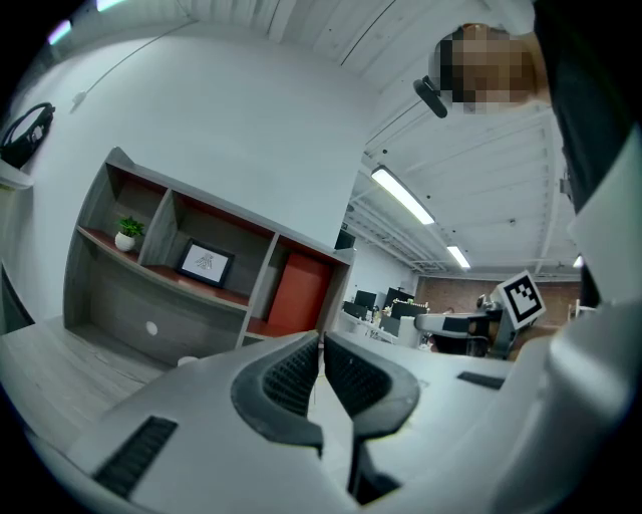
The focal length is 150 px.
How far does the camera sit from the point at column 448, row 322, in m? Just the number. 0.16
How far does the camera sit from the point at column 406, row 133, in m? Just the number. 1.24
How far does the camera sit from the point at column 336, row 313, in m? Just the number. 0.47
